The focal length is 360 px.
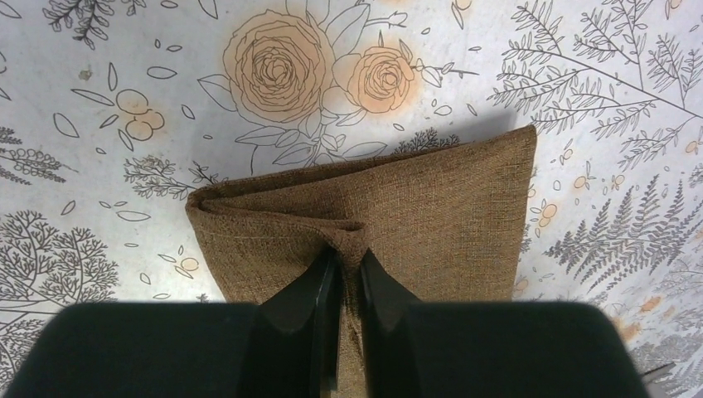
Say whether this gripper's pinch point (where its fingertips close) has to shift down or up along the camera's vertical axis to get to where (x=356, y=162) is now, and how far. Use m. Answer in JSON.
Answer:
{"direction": "up", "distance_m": 0.036}

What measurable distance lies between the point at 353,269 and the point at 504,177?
9.1 centimetres

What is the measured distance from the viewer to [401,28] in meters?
0.136

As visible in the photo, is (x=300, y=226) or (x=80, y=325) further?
(x=300, y=226)

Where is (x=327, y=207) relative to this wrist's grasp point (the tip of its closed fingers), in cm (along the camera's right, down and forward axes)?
(-0.8, -1.7, 0.1)

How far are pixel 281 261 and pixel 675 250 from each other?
33.2 centimetres

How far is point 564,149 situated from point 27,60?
0.233 m

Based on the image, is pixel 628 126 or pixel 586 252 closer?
pixel 628 126

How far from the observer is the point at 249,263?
147 mm

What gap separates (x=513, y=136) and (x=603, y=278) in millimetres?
191

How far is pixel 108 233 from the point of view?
0.140 m

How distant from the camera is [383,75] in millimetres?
143

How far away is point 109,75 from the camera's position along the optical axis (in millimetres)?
115

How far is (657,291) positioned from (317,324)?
37.8 cm

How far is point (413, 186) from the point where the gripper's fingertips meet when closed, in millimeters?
40

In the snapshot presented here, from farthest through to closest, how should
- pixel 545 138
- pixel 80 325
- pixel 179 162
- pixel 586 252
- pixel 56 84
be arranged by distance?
1. pixel 586 252
2. pixel 545 138
3. pixel 179 162
4. pixel 56 84
5. pixel 80 325

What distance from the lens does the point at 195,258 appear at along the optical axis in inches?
6.19

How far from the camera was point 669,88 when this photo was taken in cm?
19.7

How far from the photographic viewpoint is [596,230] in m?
0.243

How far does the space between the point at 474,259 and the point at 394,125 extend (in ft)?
0.298

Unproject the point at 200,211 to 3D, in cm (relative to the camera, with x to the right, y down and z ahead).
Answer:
(-5.8, 0.3, 13.5)

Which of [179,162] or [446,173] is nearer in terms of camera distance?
[179,162]

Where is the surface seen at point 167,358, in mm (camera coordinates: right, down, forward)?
(-16, 14, 31)

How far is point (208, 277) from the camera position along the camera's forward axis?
0.164 metres

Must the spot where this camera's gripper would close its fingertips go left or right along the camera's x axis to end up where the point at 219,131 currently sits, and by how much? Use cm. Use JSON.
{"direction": "left", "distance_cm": 4.8}

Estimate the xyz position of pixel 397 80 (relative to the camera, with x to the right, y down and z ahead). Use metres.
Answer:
(0.018, -0.050, 0.146)

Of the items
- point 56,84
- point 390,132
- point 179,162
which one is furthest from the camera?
point 390,132
